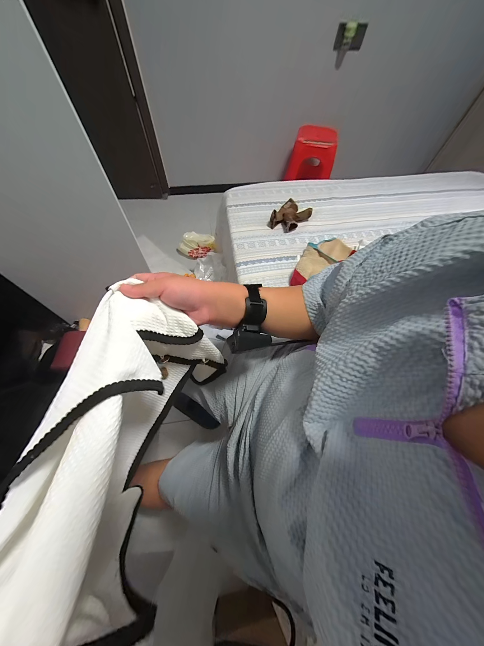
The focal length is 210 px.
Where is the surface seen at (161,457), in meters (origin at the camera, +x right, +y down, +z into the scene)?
(-0.303, 0.506, 0.784)

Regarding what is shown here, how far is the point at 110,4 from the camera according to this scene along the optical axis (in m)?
1.073

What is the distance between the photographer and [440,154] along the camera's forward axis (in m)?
1.620

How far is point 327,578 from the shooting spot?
145 mm

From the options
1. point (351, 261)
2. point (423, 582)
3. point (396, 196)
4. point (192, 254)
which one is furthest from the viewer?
point (192, 254)

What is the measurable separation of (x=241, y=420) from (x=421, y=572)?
28.9cm

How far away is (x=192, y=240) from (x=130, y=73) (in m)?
1.023

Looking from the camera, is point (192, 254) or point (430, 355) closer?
point (430, 355)

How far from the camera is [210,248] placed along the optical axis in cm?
151.1

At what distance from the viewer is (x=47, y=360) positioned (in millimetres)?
988

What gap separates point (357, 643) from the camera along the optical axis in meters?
0.121

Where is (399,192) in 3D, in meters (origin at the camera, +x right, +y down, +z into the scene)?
(0.870, -0.722, 1.146)

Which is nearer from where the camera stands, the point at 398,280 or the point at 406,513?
the point at 406,513

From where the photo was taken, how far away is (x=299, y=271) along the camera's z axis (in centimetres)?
68.4

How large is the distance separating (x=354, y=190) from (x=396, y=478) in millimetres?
1360

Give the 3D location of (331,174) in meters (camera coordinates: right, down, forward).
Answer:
(0.883, -1.462, 2.041)

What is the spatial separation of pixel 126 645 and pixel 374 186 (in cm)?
166.3

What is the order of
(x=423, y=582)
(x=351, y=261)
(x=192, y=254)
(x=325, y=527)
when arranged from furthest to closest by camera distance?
(x=192, y=254), (x=351, y=261), (x=325, y=527), (x=423, y=582)

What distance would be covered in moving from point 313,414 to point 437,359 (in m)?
0.118

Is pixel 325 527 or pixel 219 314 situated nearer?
pixel 325 527

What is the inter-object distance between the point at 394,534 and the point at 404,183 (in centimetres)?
166.1

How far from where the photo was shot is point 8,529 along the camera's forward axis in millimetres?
177

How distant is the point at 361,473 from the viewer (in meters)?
0.184
